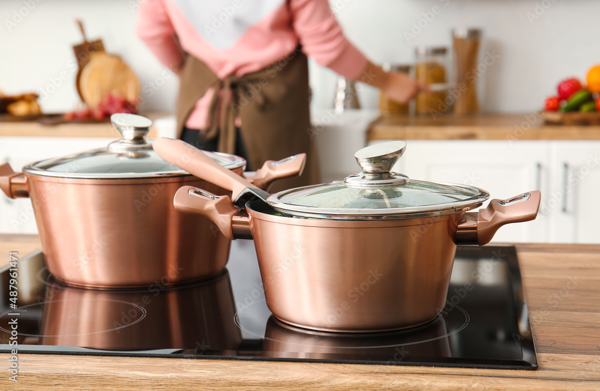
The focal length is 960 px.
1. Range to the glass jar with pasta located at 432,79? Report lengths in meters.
2.469 meters
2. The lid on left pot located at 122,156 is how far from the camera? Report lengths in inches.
41.9 inches
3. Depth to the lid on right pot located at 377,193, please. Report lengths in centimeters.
93.8 centimeters
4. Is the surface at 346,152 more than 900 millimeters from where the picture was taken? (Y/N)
Y
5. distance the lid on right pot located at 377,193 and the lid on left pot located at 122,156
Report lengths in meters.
0.304 meters
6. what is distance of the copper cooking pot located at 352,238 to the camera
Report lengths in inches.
35.9 inches
